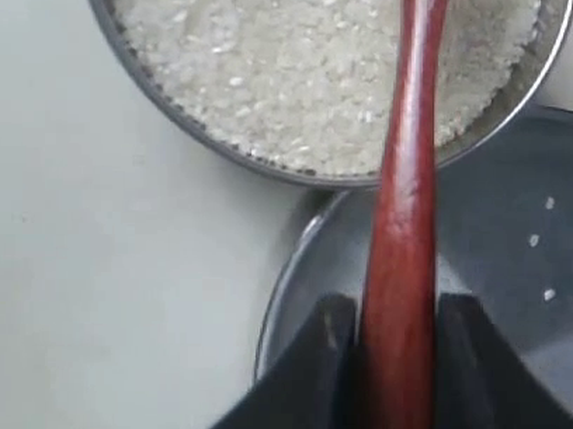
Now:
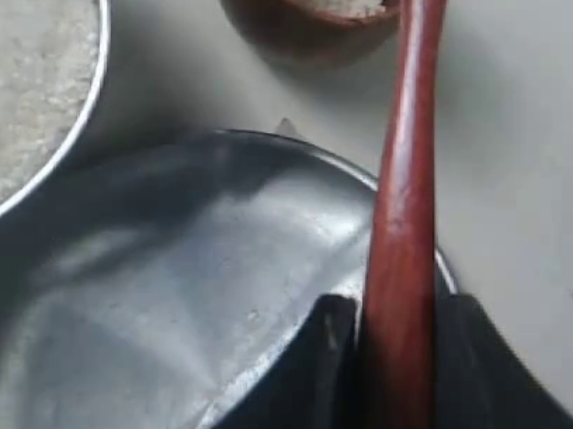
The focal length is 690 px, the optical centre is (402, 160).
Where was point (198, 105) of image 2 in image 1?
hidden
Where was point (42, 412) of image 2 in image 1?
hidden
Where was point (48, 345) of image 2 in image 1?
hidden
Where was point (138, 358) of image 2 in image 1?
hidden
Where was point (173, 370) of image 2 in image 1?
hidden
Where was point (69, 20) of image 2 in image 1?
out of view
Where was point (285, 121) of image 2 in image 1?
out of view
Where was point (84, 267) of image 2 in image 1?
hidden
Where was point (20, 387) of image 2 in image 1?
hidden
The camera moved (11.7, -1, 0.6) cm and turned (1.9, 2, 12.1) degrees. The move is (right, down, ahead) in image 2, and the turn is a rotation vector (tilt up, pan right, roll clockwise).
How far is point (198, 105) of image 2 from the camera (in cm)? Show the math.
Same point in image 1: hidden, so can't triangulate
Depth ~ 27.0 cm
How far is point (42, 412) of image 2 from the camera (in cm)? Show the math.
Same point in image 1: hidden, so can't triangulate
Depth ~ 24.2 cm
